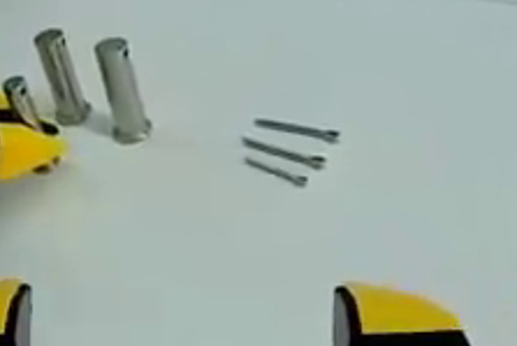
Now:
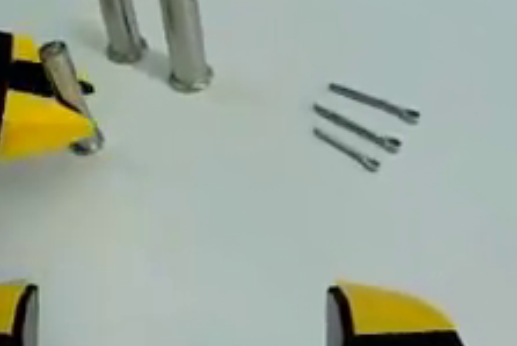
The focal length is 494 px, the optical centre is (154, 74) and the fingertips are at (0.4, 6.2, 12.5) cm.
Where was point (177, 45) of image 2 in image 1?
[117, 102]
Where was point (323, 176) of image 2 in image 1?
[259, 196]
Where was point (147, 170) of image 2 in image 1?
[104, 210]
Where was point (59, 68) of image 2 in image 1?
[27, 108]
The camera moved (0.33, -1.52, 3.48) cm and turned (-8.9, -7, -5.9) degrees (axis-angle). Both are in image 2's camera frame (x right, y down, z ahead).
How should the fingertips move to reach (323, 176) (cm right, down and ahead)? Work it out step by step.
In image 1: (259, 196)
Lens distortion: significant, but it mostly cancels in the depth
Corrected for the turn = (259, 196) rotated by (8.9, 7, 5.9) degrees = (311, 133)
Shift in y = 133 - 176 = -43 px
Pixels from centre = 133 - 74 = 59 px
Depth = (focal length * move down - pixels from centre * move ahead) / shift = (494 * (-1.52) - 59 * 3.48) / (-43) = (-750.88 - 205.32) / (-43) = -956.2 / (-43) = 22.2 cm
Right of the camera ~ 8.1 cm
Down from the camera ~ 4.9 cm
From the fingertips = (right, down, depth) - fingertips = (8.1, 4.9, 22.2) - (0.4, 6.2, 12.5) = (7.7, -1.3, 9.7) cm
Between the fingers? no
